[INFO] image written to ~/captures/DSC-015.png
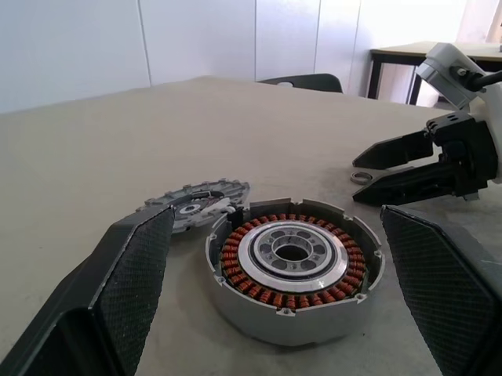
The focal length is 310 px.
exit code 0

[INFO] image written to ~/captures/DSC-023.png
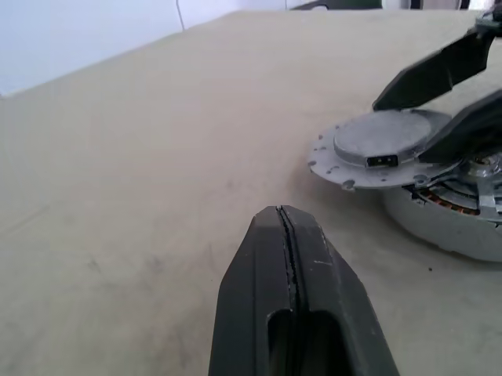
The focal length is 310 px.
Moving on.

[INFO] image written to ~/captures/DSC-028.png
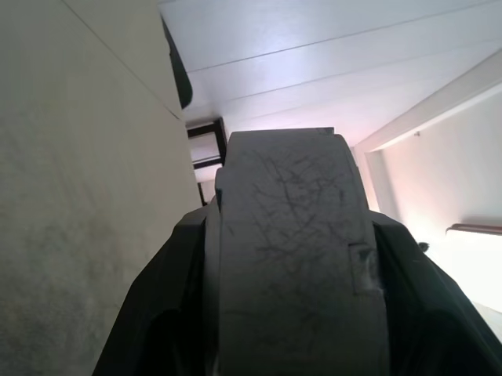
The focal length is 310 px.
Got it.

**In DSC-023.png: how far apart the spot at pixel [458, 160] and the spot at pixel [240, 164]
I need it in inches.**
5.7 in.

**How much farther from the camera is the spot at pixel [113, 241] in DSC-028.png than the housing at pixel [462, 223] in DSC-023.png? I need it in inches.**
2.1 in.

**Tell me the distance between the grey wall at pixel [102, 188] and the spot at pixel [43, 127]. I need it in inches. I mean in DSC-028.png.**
2.2 in.

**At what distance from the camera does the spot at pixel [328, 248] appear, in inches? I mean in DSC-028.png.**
2.4 in.

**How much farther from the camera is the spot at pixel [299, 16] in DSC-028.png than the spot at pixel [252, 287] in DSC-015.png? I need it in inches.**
31.6 in.

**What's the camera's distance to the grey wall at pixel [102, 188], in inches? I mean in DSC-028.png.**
7.9 in.

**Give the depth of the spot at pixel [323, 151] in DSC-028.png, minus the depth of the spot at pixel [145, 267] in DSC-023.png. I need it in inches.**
-4.0 in.

